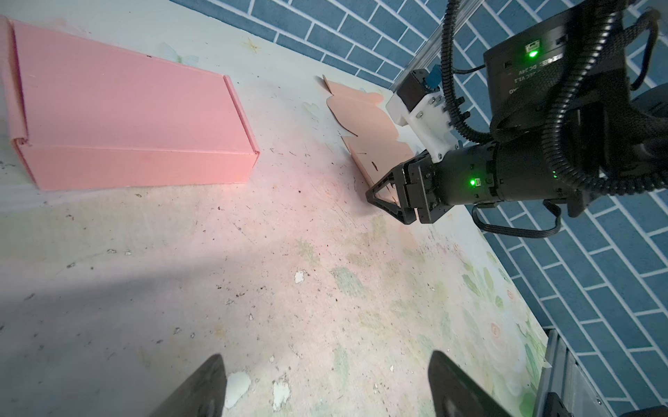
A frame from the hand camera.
Q1. Determine, in the wrist camera frame, whether the TCP must shift up or down to point straight at the finished pink box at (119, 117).
A1. up

Q2. Must the end effector translate rightward to align with the finished pink box? Reply YES or NO.
A2. NO

Q3. How far must you still advance to be level with the finished pink box in centimetres? Leave out the unit.
A3. 12.7

